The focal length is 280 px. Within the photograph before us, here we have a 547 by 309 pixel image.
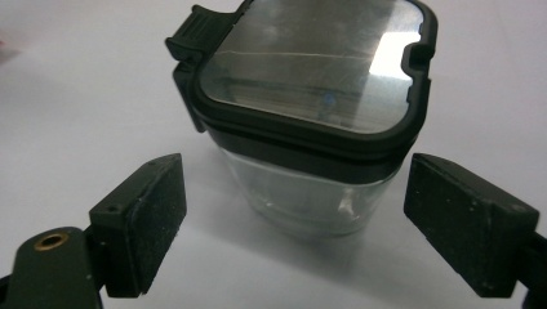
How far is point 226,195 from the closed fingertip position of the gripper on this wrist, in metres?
0.069

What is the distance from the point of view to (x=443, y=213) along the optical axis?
0.078 metres

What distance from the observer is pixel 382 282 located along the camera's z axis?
0.132 meters

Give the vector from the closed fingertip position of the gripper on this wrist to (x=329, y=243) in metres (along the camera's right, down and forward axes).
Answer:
(0.020, 0.040, 0.032)

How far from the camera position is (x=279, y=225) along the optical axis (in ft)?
0.504

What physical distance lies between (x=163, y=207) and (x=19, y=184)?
0.186 metres

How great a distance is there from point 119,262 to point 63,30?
329 mm

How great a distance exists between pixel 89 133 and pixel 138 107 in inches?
1.59

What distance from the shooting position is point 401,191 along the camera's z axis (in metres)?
0.153

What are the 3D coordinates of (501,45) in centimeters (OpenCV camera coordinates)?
(16.0, -7.6, 19.6)

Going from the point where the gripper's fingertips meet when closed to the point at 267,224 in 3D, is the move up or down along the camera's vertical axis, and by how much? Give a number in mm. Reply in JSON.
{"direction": "down", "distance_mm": 32}

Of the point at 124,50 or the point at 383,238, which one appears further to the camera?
the point at 124,50

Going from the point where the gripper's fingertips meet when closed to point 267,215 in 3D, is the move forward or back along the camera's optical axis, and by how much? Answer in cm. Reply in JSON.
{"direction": "forward", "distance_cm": 4.4}

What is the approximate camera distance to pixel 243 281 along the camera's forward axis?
141 mm

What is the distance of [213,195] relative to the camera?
0.169m

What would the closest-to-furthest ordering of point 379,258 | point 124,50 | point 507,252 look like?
point 507,252 → point 379,258 → point 124,50

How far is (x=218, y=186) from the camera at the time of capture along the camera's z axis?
0.172 m

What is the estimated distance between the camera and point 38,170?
0.199 metres

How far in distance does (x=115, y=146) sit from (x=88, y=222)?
2.20 inches

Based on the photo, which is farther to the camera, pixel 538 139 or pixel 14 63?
pixel 14 63

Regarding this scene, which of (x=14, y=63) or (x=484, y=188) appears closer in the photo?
(x=484, y=188)

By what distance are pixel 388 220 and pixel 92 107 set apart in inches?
9.13

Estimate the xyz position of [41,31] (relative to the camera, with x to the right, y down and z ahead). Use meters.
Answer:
(-0.245, -0.130, 0.295)

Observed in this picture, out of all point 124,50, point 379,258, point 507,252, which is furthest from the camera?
point 124,50

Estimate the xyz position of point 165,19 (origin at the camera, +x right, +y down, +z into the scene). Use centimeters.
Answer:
(-10.6, -13.3, 27.5)

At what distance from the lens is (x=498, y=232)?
2.50 inches

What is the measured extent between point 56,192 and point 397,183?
217 mm
